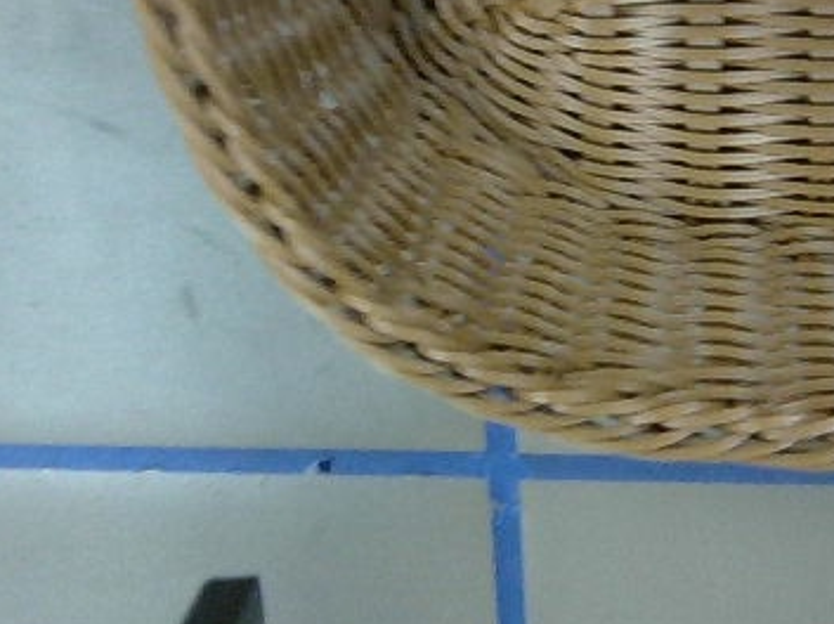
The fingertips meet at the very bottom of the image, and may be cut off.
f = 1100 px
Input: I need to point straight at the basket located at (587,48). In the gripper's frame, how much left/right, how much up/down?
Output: It's 0.7 cm to the right and 8.3 cm up in the gripper's frame.
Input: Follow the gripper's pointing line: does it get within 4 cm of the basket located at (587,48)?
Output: no
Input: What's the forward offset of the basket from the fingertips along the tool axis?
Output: Still 12.9 cm.
